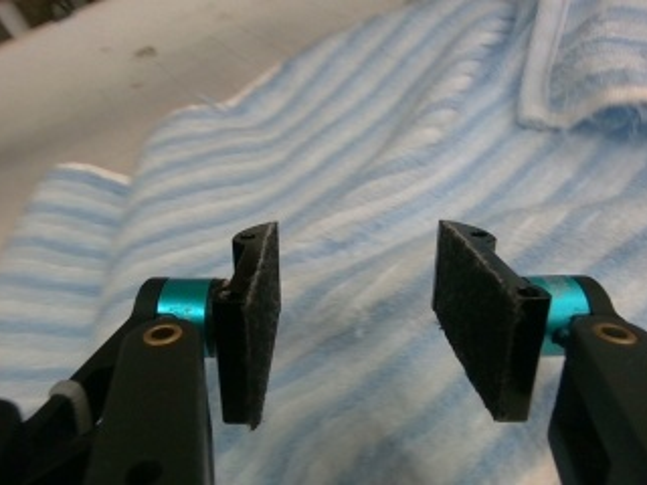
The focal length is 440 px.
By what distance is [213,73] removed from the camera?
0.292 m

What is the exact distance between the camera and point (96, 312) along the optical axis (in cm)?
18.0

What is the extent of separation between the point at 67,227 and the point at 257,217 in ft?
0.330

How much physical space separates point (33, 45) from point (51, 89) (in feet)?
0.371

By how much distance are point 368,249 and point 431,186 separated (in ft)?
0.136

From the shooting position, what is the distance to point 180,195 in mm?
217

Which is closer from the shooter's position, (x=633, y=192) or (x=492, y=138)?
(x=633, y=192)

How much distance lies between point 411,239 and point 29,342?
0.525ft

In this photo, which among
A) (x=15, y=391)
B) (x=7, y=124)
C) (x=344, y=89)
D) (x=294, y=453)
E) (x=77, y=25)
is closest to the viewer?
(x=294, y=453)

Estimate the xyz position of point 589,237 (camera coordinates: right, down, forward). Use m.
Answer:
(0.095, -0.002, 0.159)

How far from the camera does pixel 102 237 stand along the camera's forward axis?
208 mm

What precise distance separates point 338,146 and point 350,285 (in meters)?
0.083

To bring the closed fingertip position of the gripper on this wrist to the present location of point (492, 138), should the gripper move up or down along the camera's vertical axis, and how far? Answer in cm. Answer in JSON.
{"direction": "up", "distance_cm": 5.4}

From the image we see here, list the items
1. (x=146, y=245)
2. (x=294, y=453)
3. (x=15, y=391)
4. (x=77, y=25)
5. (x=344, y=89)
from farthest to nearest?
(x=77, y=25) > (x=344, y=89) > (x=146, y=245) > (x=15, y=391) > (x=294, y=453)

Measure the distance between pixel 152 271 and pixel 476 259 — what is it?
14.5cm

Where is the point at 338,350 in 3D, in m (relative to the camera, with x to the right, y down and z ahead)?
(0.005, 0.036, 0.148)

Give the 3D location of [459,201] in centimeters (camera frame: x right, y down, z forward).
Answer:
(5.6, -1.7, 18.1)

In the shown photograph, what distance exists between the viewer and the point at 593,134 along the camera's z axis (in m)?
0.191

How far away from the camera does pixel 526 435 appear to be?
12.2 centimetres

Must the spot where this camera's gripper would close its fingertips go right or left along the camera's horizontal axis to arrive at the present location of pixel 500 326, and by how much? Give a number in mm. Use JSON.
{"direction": "right", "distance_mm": 24}

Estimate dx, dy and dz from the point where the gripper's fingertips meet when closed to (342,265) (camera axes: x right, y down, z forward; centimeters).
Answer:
(0.1, 0.3, 5.8)

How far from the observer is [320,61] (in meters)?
0.276

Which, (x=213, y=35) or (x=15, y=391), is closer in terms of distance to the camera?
(x=15, y=391)

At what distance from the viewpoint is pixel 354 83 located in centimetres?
25.1

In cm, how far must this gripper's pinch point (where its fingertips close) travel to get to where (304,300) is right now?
5.5

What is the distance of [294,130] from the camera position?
0.767 feet

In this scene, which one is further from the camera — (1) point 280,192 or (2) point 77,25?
(2) point 77,25
